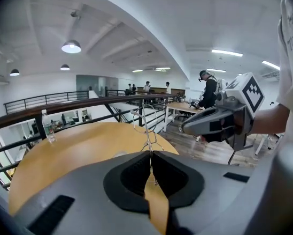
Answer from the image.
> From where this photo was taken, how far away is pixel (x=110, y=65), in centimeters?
538.9 centimeters
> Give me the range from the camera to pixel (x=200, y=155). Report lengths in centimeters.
136.1 centimeters
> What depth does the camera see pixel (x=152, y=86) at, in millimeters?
5911 millimeters
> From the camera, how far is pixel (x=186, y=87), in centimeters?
558.9 centimeters
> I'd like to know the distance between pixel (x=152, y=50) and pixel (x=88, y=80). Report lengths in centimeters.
471.4 centimeters
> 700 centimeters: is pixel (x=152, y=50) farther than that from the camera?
no
